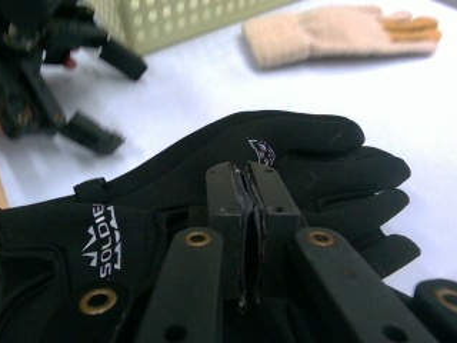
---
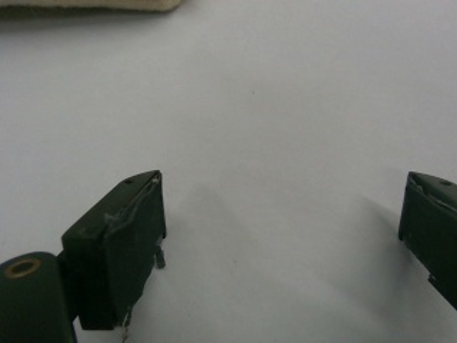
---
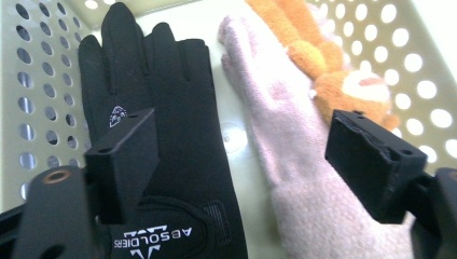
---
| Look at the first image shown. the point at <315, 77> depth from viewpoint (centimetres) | 29.9 |
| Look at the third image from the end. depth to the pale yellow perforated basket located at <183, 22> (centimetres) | 31.4 |
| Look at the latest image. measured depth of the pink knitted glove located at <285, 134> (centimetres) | 13.9 |
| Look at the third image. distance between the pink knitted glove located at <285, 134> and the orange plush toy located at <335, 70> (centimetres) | 4.9 |
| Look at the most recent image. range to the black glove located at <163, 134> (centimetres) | 14.6 |
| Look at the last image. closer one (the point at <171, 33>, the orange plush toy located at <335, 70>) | orange plush toy located at <335, 70> |
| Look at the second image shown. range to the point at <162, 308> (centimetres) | 10.1 |
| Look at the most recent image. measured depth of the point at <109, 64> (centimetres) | 16.5 |
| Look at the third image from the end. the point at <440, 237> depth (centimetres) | 20.4 |
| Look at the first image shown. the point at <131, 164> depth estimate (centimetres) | 23.2 |
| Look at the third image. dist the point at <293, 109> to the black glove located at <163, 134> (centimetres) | 8.0 |
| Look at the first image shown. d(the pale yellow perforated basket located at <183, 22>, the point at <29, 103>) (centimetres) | 18.2 |
